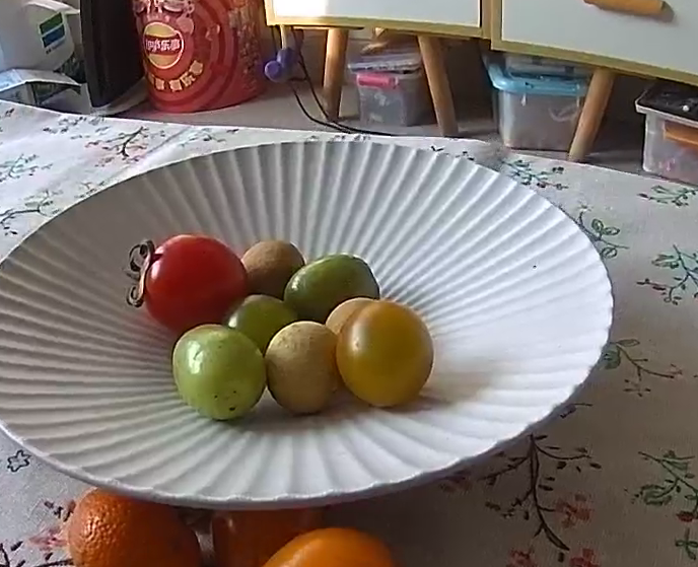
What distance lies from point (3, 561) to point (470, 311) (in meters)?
0.173

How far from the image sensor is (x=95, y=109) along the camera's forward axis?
1464 millimetres

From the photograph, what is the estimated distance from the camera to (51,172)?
0.435 metres

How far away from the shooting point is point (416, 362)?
213 mm

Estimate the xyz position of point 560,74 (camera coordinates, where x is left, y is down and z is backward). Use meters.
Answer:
(-0.338, -0.349, -1.164)

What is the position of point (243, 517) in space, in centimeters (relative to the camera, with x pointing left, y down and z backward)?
(2.6, 5.8, -18.0)

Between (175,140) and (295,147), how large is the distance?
0.157m

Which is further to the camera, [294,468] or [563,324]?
[563,324]

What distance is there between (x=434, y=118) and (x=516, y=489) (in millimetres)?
1164

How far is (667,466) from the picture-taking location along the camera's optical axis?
0.216 m

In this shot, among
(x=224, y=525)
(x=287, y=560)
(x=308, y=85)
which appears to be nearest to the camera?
(x=287, y=560)

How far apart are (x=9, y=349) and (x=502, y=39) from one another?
1037 millimetres

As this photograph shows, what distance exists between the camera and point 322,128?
132.6cm

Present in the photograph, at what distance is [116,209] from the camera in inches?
11.84

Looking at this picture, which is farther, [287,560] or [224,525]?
[224,525]

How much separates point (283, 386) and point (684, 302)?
17.4cm

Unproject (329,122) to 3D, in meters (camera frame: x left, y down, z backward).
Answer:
(0.034, -0.293, -1.344)

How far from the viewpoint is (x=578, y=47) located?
3.505 feet

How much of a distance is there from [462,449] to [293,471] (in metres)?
0.041

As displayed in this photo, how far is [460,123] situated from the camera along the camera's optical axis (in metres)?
1.301

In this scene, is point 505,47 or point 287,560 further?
point 505,47

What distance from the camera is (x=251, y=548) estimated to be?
176 mm

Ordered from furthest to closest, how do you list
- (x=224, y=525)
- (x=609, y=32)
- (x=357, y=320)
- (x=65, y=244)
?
(x=609, y=32), (x=65, y=244), (x=357, y=320), (x=224, y=525)
